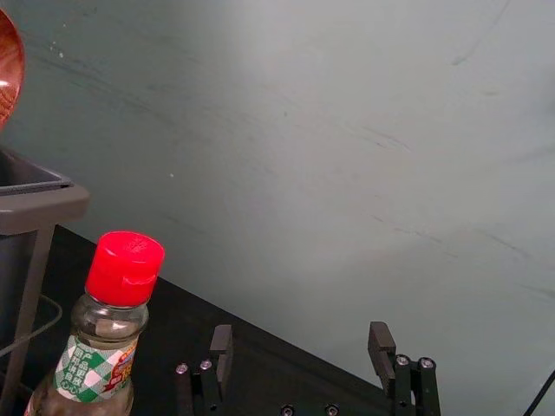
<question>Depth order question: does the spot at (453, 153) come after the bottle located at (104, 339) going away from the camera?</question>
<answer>yes</answer>
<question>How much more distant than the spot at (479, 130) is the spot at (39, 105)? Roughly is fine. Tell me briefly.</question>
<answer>155 millimeters farther.</answer>
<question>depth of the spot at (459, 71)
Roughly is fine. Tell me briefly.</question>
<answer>Close to 591 millimeters.</answer>
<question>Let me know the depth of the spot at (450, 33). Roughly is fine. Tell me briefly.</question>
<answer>It's 582 millimeters away.</answer>
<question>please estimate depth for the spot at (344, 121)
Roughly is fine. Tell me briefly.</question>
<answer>The camera is 641 millimeters from the spot at (344, 121).</answer>
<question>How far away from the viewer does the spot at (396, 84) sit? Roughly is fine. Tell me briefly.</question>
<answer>Roughly 612 millimeters from the viewpoint.</answer>
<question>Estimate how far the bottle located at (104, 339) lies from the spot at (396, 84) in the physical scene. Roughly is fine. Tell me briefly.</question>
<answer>Close to 614 millimeters.</answer>
